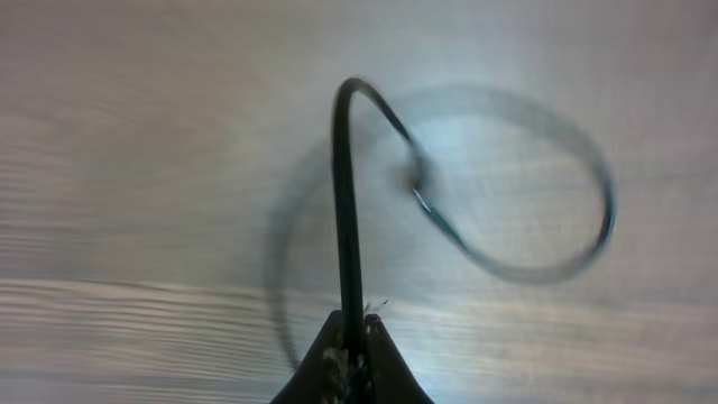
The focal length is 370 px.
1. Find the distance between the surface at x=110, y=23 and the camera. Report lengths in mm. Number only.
278
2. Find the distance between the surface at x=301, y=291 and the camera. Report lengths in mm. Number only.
283
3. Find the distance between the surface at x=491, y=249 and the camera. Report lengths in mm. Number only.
280
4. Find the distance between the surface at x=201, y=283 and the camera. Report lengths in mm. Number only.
284
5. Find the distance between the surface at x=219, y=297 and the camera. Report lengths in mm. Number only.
284
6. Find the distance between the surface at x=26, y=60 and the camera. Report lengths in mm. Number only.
280
